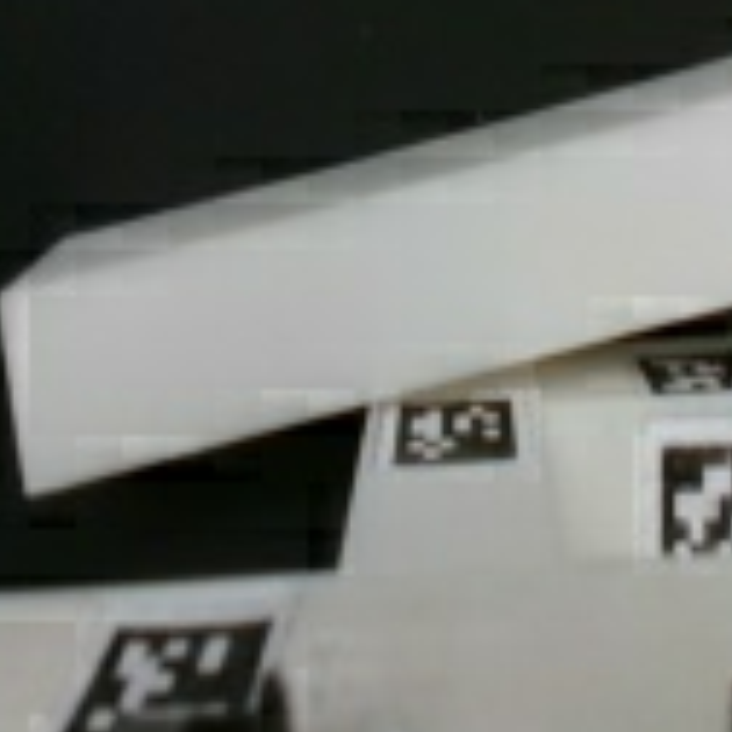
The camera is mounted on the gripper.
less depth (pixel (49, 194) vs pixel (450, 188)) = pixel (450, 188)
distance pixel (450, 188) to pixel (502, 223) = 0.01 m
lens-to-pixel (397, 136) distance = 0.18 m
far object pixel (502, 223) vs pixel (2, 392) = pixel (2, 392)
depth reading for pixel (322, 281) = 0.16 m
